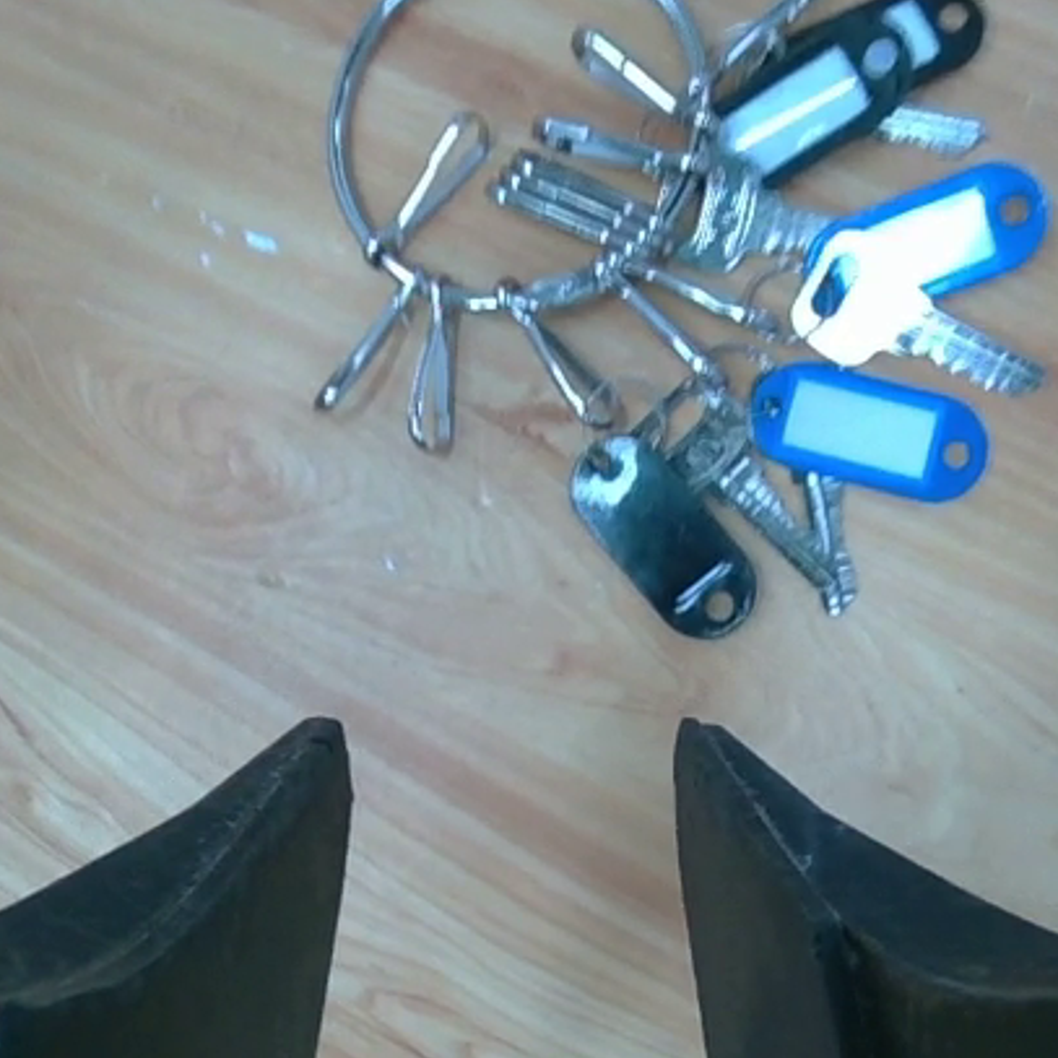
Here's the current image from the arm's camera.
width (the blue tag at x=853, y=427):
2.2 centimeters
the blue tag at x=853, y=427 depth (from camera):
23.0 centimeters
